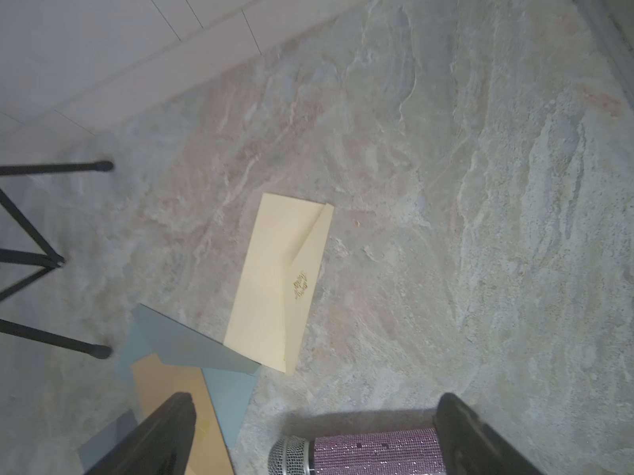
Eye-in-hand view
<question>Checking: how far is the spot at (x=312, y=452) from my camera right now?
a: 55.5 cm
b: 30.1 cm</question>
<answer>b</answer>
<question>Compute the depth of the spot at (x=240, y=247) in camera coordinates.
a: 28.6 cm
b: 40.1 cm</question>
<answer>b</answer>
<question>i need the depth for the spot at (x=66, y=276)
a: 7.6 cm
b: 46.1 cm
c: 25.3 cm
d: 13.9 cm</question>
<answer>b</answer>
